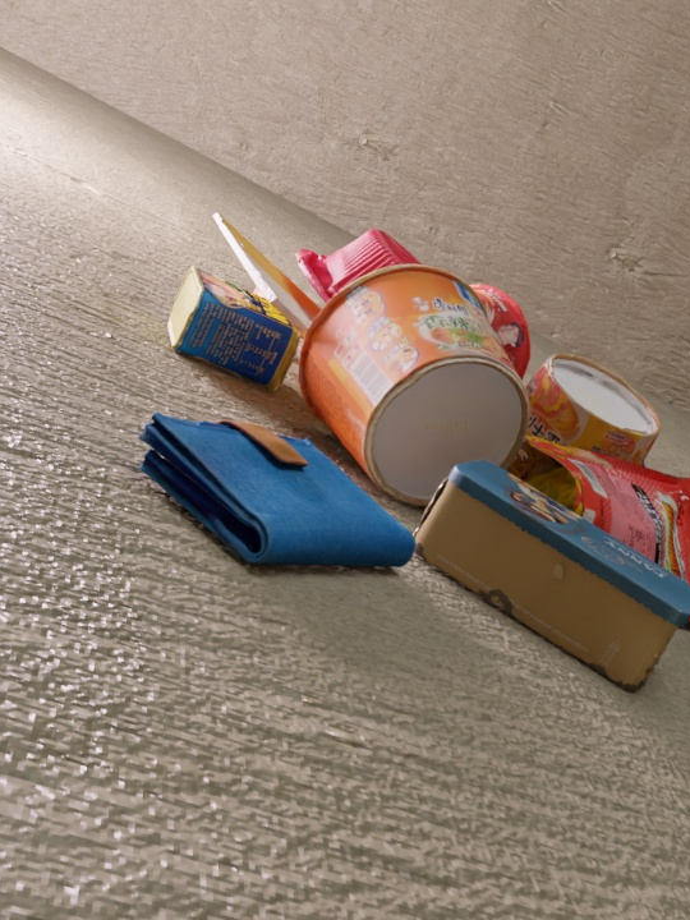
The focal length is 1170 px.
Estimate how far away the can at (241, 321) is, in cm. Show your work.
Edge pixels: (173, 303), (294, 359)
Physical size ≈ 10.3 cm
Apparent size = sqrt((294 - 173)^2 + (359 - 303)^2) = 133 px
Depth = focal length * physical size / apparent size = 1170 * 10.3 / 133 = 90.6 cm
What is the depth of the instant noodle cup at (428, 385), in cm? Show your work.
Edge pixels: (396, 266), (504, 466)
Physical size ≈ 16.0 cm
Apparent size = sqrt((504 - 396)^2 + (466 - 266)^2) = 227 px
Depth = focal length * physical size / apparent size = 1170 * 16.0 / 227 = 82.5 cm
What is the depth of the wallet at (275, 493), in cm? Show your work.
Edge pixels: (148, 475), (406, 528)
Physical size ≈ 14.0 cm
Apparent size = sqrt((406 - 148)^2 + (528 - 475)^2) = 263 px
Depth = focal length * physical size / apparent size = 1170 * 14.0 / 263 = 62.3 cm
